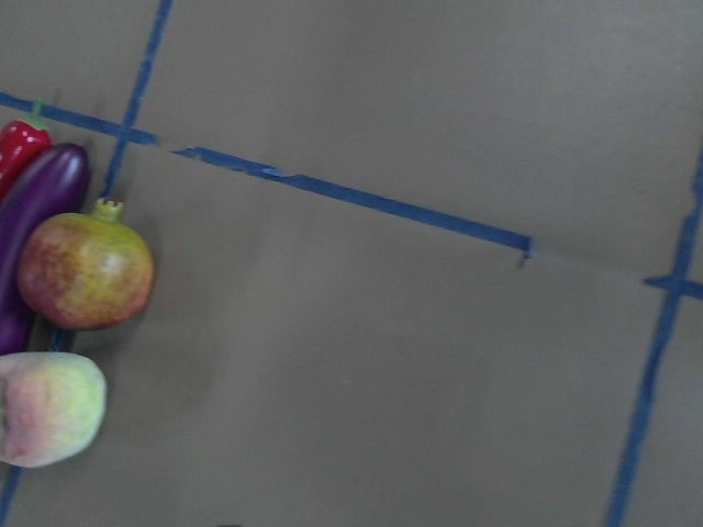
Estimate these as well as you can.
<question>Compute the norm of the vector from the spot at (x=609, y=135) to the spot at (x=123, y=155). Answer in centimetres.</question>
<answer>34.8cm</answer>
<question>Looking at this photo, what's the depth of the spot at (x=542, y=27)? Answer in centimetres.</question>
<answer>34.9cm</answer>
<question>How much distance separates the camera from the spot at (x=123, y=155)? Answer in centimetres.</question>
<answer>38.7cm</answer>
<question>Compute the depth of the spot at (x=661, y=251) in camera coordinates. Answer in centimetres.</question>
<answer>32.3cm</answer>
